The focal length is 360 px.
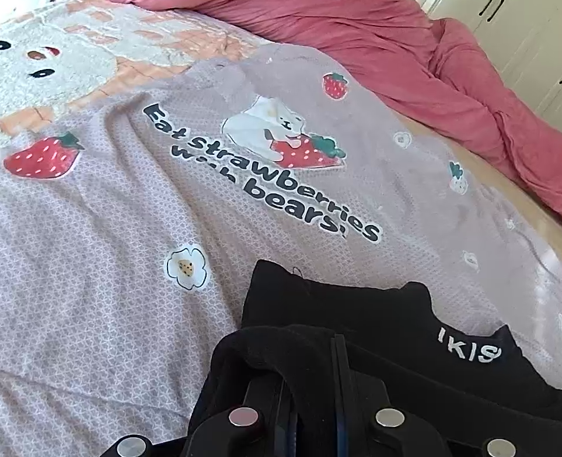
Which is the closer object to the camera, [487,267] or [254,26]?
[487,267]

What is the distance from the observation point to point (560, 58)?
180.5cm

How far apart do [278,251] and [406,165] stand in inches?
12.53

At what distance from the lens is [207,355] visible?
0.19m

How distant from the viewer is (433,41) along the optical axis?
1.01m

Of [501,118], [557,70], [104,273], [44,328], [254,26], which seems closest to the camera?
[44,328]

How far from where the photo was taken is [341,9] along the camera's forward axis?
765 millimetres

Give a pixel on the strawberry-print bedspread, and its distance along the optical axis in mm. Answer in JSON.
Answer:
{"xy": [81, 252], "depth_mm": 204}

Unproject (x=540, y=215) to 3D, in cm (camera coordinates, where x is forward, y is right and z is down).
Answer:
(87.2, 76.9, -5.7)

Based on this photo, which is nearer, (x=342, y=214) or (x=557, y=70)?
(x=342, y=214)

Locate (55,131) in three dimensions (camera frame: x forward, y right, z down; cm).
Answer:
(25.2, -19.0, -8.4)

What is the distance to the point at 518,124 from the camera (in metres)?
0.88

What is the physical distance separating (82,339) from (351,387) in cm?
15.6

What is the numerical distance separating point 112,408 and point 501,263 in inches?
20.16

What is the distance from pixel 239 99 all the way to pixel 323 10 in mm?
512

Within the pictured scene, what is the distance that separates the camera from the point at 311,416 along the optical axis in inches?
3.18

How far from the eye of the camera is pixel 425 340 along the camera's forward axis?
0.27m

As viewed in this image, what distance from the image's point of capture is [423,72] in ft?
2.82
